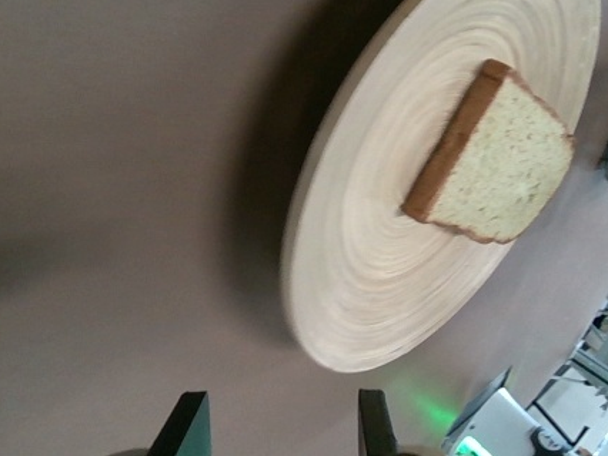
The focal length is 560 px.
the bread at 501,158 left/right of gripper: Right.
the bread at 501,158 distance to camera: 36.1 centimetres.
Up/down to aim the jaws at the bread at 501,158 (camera frame): Up.
